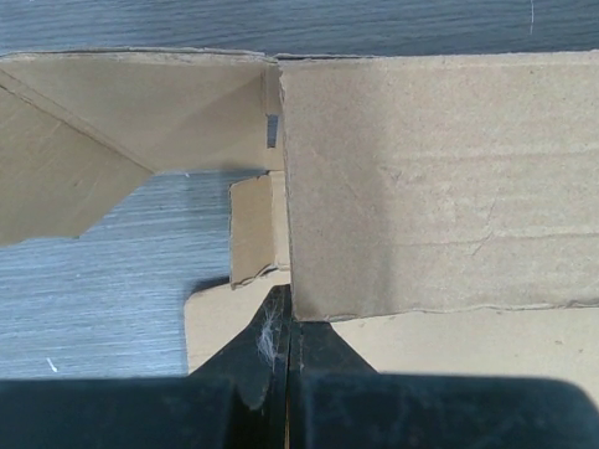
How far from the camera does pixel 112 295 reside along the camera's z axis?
292 millimetres

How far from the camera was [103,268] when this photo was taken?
28.8 cm

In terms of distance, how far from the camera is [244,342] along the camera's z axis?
3.88 inches

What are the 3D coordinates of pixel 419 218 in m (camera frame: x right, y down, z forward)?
(0.027, -0.001, 0.111)

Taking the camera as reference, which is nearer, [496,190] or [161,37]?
[496,190]

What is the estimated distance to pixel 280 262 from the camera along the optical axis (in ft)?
0.934

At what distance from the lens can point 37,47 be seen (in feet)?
0.848

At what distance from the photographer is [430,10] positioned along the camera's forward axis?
0.270 m

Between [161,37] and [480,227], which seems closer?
[480,227]

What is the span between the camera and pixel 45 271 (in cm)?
28.6

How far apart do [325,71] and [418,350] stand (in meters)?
0.242

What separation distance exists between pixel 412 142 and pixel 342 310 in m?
0.041

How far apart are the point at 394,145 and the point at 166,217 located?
0.200 metres

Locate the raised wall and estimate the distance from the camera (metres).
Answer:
(466, 186), 0.111 metres

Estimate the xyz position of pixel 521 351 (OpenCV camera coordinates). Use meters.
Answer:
(0.145, 0.083, 0.315)

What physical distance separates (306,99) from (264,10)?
0.177 metres

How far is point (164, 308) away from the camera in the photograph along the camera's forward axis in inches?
11.68

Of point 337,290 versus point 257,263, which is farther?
point 257,263
